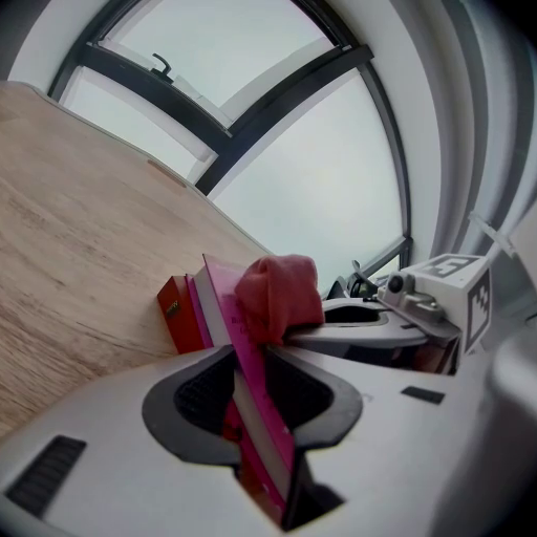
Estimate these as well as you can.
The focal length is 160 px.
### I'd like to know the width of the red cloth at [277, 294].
About 5.5 centimeters, judging by the image.

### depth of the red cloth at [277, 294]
10.2 centimeters.

